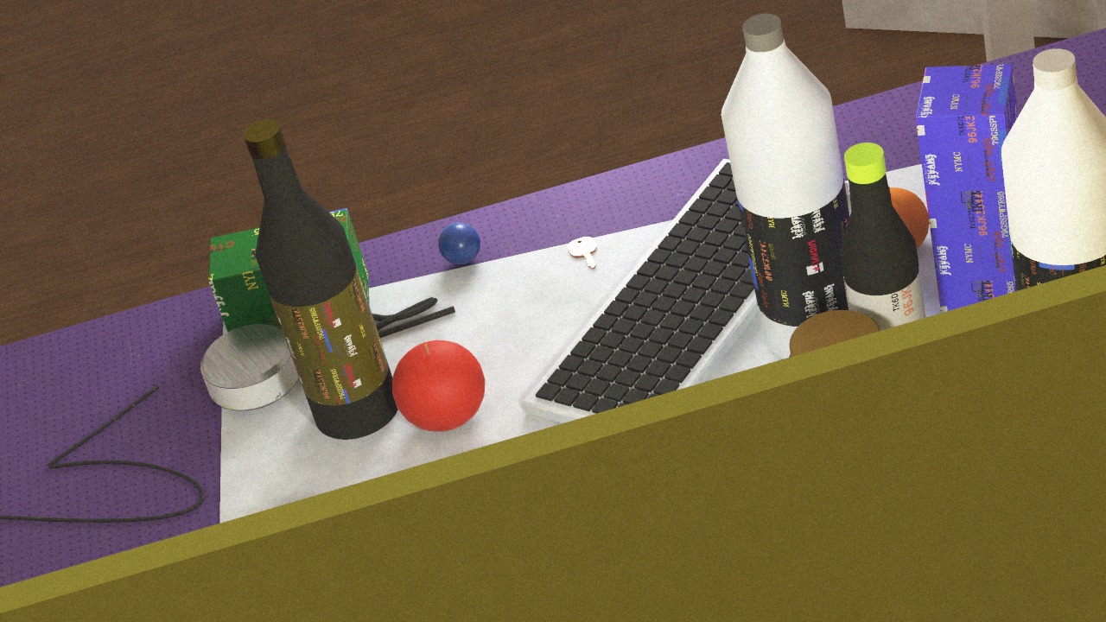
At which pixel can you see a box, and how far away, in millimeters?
(967, 179), 1883 millimeters

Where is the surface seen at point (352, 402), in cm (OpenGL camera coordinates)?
(-17.0, -7.7, -200.5)

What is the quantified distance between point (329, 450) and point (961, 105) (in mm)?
608

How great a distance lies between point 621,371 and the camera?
6.579 feet

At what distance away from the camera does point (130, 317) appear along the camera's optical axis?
7.330 feet

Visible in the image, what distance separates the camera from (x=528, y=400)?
78.77 inches

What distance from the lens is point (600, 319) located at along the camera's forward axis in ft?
6.759

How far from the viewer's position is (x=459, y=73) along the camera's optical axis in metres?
3.910

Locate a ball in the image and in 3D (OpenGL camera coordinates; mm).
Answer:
(459, 243), at (-86, 62, -2163)

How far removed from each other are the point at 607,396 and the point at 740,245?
214 millimetres

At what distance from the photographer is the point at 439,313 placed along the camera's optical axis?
6.993ft

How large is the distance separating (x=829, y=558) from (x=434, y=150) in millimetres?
2469

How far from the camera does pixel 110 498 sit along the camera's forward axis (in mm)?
2037

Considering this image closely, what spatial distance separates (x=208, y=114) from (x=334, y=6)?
0.341 meters

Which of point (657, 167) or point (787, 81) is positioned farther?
point (657, 167)

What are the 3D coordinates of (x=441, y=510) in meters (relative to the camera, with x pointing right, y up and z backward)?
(-0.060, -0.107, -1.260)

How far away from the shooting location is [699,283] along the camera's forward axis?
2070 millimetres

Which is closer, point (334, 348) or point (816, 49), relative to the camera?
point (334, 348)

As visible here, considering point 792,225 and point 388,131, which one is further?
point 388,131
